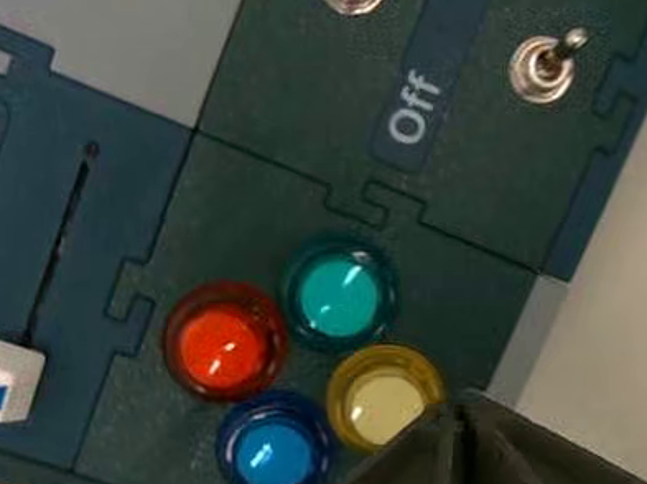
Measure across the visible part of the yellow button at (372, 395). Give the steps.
Real size ≈ 3.3 cm
Opposite edges: (331, 426), (427, 357)
Size in the image = √((427 - 331)² + (426 - 357)²) = 118 px
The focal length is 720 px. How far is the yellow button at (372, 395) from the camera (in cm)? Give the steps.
Distance from the camera = focal length × real size / size in the image = 720 × 3.3 / 118 = 20.1 cm
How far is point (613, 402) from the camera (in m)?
0.306
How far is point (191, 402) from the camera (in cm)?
19.5
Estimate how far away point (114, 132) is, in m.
0.178
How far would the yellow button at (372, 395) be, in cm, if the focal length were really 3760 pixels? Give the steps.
Distance from the camera = focal length × real size / size in the image = 3760 × 3.3 / 118 = 105.2 cm
